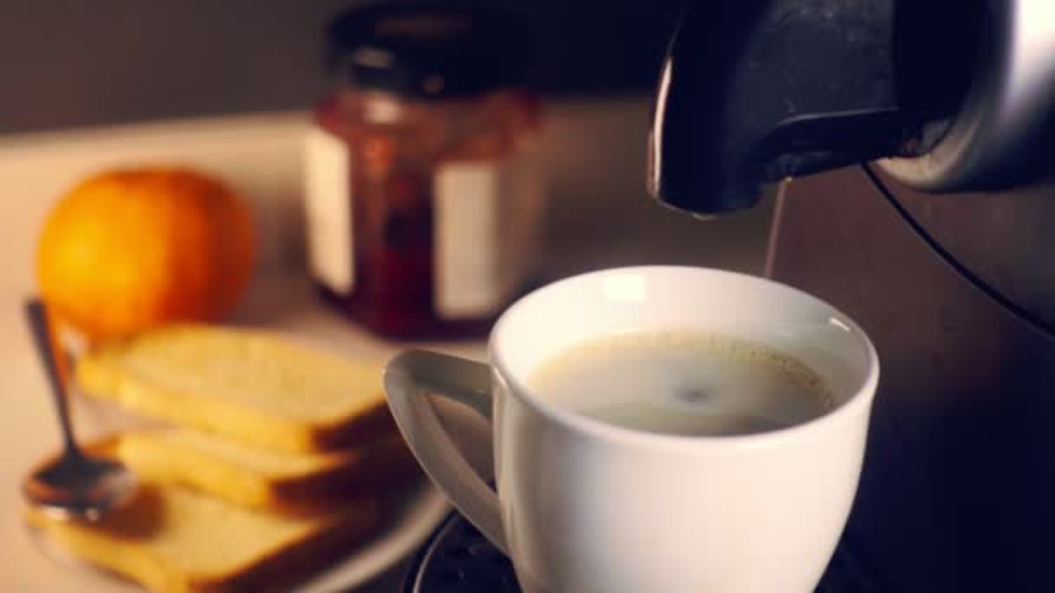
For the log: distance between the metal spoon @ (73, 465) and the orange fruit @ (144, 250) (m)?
about 0.081 m
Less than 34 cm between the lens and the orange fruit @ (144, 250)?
no
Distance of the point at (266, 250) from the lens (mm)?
about 677 mm
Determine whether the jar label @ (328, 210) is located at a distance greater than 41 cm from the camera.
yes
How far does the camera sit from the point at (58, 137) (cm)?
about 64.4 cm
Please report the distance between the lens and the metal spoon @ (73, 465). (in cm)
about 55.3 cm
